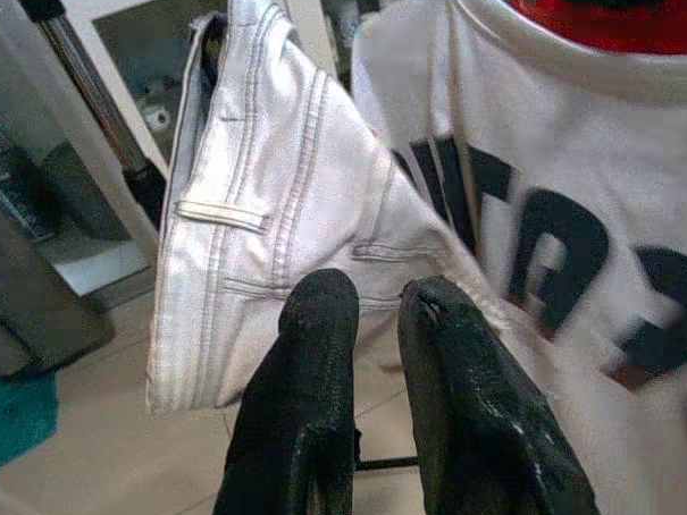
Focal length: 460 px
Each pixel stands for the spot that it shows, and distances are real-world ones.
Straight-line distance, point (108,129) to point (451,340): 36 centimeters.
In this image, the depth of point (279,288) is roughly 21 centimeters.
Comparing point (108,129) and point (349,313), the more distant object is point (108,129).
Of point (429,264) and point (441,353), the camera is farther from point (429,264).
Point (451,340) appears at a camera distance of 7 centimeters.
